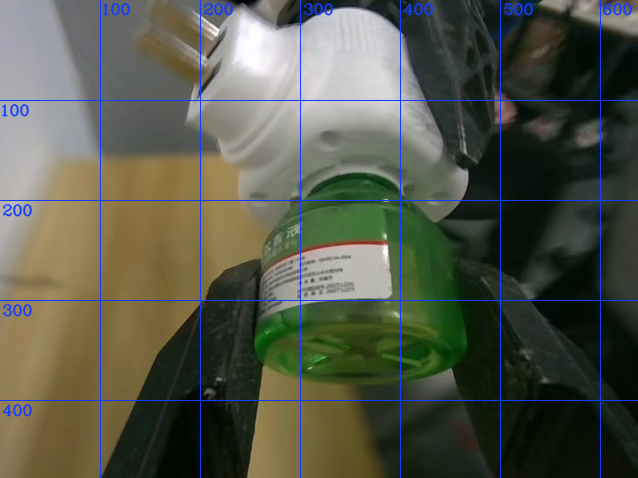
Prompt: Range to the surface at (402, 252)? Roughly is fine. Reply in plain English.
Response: That's 3 inches.

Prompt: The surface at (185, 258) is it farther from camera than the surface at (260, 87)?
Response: Yes.

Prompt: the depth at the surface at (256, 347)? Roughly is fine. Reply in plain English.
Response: The depth is 3 inches.

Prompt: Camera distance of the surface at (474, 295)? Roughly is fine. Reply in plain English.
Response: Around 3 inches.

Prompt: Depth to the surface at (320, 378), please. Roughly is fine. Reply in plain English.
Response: That's 3 inches.

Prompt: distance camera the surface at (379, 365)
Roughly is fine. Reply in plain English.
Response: 3 inches from the camera.

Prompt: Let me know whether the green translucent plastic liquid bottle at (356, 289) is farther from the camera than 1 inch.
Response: Yes.

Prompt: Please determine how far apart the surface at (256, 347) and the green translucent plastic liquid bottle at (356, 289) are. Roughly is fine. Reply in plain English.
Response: Estimated: 1 inch.

